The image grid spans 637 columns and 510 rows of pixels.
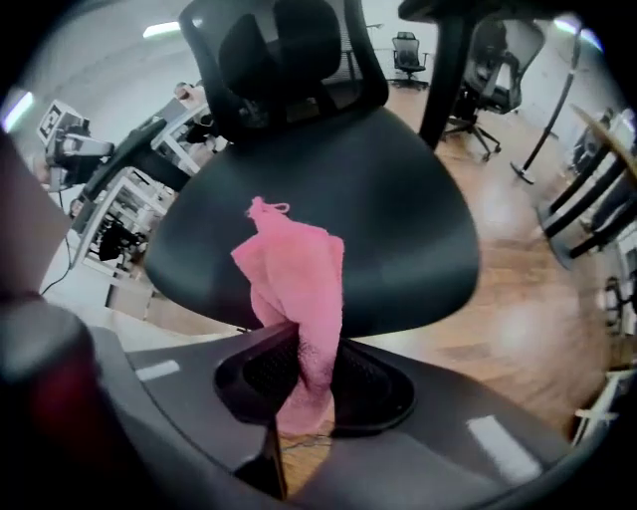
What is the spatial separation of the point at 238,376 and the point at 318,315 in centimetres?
5.8

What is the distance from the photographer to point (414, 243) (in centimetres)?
9.4

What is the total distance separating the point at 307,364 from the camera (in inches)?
3.35

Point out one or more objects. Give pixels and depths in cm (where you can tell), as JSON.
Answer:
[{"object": "seat", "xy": [337, 189]}, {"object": "cloth", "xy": [294, 284], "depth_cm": 9.9}]

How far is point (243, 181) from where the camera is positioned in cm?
19.9

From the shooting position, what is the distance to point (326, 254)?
0.331ft

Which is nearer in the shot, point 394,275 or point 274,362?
point 274,362

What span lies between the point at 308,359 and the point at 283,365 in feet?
0.061

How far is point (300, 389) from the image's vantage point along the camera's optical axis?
8.6 cm

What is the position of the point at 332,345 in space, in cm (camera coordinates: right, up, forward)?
(0.9, -5.8, 8.6)

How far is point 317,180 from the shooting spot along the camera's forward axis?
0.488ft

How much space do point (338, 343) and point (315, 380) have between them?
3.2cm

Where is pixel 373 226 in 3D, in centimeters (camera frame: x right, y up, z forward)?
(4.1, 2.0, 10.8)

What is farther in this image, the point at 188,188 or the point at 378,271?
the point at 188,188

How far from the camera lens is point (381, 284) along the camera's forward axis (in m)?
0.094

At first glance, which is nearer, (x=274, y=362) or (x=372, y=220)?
(x=274, y=362)

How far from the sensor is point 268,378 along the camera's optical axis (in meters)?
0.061

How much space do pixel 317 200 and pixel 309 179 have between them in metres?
0.037
